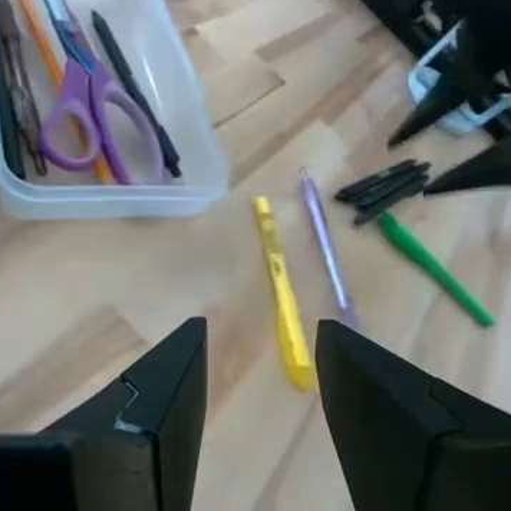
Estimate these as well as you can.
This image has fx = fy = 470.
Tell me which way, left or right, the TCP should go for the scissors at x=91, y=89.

left

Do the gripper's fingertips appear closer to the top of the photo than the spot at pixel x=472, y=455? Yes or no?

yes

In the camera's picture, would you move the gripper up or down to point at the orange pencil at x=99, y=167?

up

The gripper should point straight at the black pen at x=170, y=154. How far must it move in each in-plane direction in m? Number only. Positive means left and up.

[0.045, 0.015]

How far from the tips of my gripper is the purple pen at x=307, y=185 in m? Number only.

0.281

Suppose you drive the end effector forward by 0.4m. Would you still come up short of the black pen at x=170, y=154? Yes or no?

no

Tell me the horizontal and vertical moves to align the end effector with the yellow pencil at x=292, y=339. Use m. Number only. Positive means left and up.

[-0.034, -0.092]

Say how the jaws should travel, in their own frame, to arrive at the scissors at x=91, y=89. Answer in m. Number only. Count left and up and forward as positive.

[0.092, 0.055, 0.210]

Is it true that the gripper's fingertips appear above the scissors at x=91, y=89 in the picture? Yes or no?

no

